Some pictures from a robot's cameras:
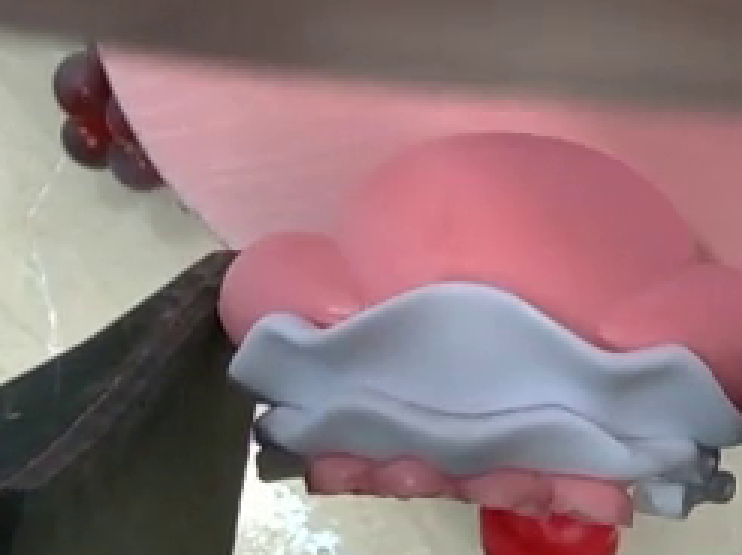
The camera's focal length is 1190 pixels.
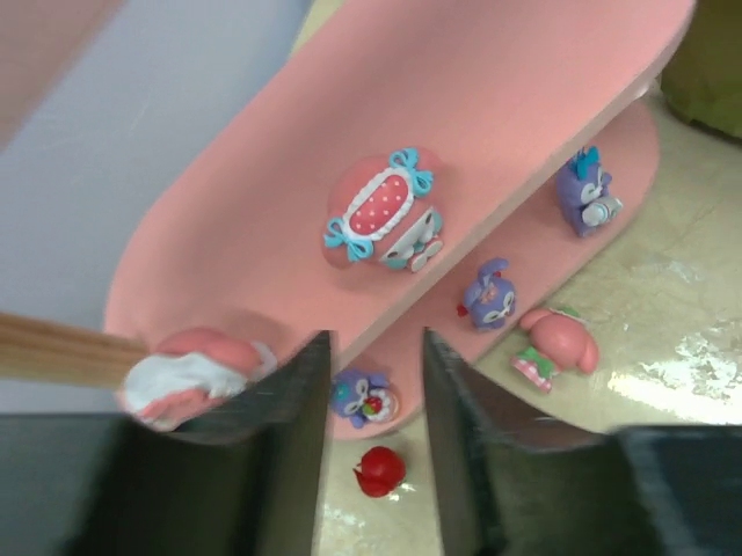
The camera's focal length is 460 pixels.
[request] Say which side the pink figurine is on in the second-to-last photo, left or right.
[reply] right
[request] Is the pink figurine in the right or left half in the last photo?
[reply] right
